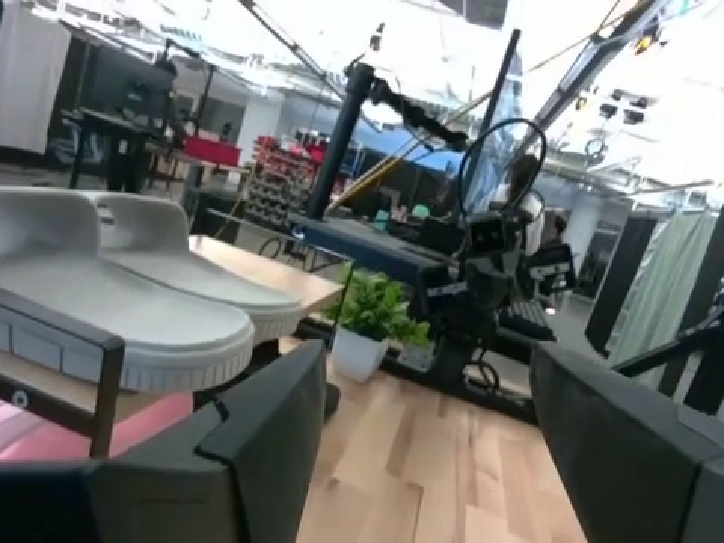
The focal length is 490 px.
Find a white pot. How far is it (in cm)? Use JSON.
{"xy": [356, 352], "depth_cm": 71.8}
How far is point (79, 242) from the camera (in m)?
0.32
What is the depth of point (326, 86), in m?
4.98
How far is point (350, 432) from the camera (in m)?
0.58
